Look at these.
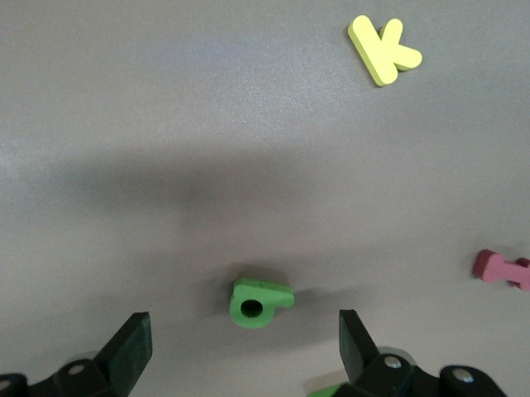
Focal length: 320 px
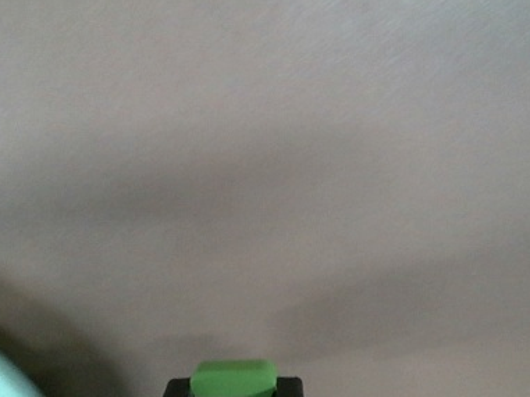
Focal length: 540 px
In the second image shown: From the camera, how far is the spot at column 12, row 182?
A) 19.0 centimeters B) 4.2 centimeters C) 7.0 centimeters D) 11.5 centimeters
A
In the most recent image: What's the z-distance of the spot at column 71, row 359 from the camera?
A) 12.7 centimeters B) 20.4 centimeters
B
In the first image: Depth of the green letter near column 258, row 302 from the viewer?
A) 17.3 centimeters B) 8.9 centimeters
A
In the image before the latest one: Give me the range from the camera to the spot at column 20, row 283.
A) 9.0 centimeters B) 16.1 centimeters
B
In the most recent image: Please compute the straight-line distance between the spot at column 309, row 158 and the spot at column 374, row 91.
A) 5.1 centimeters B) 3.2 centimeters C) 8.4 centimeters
B
